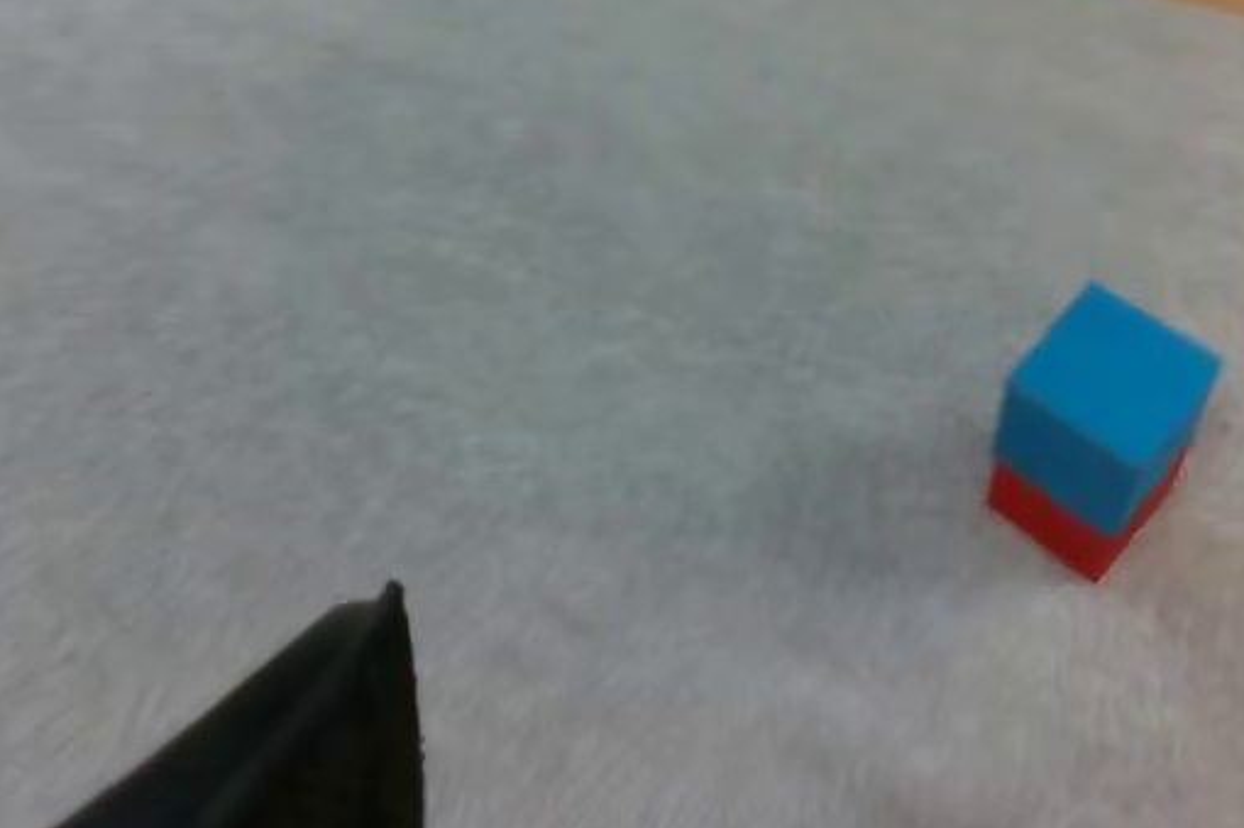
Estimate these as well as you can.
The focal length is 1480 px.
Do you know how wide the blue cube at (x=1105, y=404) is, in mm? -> 43
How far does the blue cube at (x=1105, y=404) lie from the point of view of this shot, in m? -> 0.364
